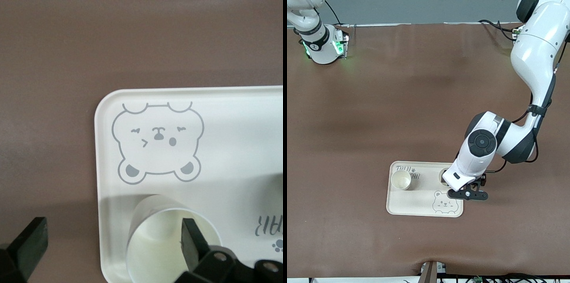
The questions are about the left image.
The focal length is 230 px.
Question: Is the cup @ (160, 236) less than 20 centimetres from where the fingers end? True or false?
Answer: True

